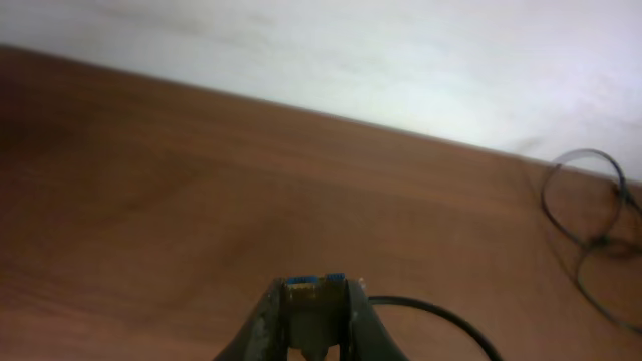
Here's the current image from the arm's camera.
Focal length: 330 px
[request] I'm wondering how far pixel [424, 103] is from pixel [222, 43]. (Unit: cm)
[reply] 36.5 cm
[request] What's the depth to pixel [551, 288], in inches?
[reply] 21.0 in
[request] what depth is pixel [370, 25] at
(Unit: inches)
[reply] 18.6 in
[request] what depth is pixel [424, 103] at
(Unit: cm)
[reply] 58.5 cm
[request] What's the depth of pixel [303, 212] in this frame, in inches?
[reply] 21.1 in
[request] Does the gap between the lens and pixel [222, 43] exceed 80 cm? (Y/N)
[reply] N
